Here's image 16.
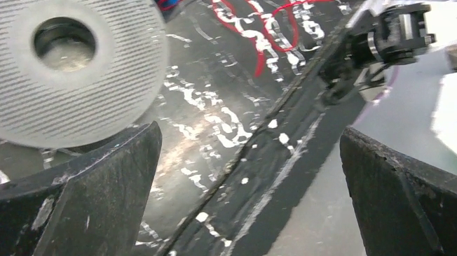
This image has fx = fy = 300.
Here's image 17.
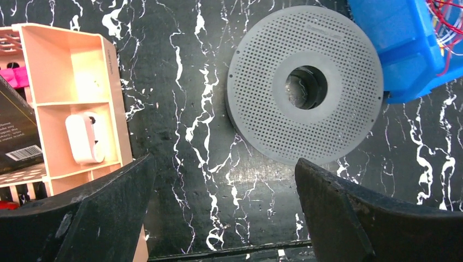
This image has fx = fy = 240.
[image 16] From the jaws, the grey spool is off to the left as seen in the photo.
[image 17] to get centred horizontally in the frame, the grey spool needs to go left.
